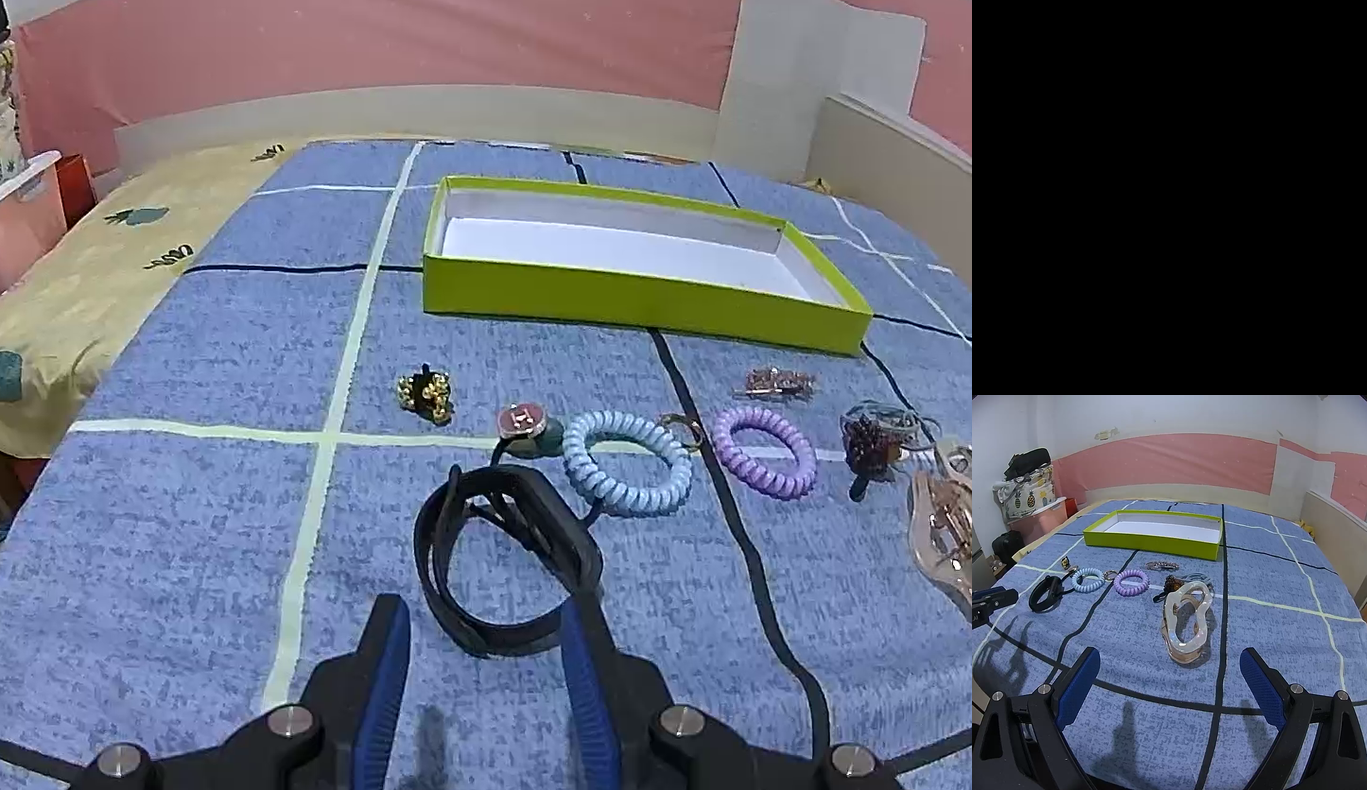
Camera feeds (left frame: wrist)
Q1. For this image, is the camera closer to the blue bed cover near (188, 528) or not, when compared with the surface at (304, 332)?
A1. Yes.

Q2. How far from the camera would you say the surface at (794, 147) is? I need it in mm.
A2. The camera is 1389 mm from the surface at (794, 147).

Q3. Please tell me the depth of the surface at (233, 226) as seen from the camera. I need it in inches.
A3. Estimated at 16.2 in.

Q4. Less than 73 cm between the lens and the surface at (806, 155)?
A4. No.

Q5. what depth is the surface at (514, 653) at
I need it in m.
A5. Estimated at 0.162 m.

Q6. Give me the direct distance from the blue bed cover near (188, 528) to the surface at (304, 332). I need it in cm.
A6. ~13.4 cm

